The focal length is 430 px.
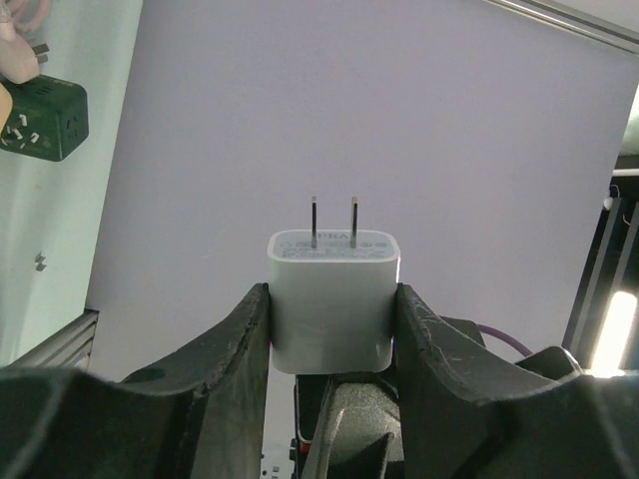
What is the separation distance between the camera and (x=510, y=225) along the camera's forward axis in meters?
0.84

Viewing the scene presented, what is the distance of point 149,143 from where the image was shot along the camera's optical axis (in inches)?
29.04

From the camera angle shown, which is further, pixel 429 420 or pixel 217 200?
pixel 217 200

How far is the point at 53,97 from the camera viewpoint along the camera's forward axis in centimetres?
37.9

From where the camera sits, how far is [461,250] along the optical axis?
2.737ft

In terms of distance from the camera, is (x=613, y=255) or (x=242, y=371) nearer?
(x=242, y=371)

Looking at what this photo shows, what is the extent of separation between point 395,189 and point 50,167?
21.27 inches

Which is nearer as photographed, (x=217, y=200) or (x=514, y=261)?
(x=217, y=200)

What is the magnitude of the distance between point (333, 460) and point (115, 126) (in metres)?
0.65

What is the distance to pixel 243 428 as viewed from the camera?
0.315ft

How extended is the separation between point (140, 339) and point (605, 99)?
1.01m

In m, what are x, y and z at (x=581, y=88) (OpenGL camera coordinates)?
(0.516, 0.298, -0.813)

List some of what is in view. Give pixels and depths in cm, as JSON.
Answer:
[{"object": "white two-prong charger plug", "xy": [332, 299], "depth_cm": 13.3}, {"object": "green cube adapter", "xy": [43, 118], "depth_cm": 37.2}]

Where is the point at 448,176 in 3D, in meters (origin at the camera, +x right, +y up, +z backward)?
(0.248, 0.121, -0.808)

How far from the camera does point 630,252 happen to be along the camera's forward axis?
7.655 feet

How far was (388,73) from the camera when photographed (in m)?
0.77

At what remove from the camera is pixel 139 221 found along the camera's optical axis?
29.75 inches

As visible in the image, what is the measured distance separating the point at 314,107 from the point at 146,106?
281mm
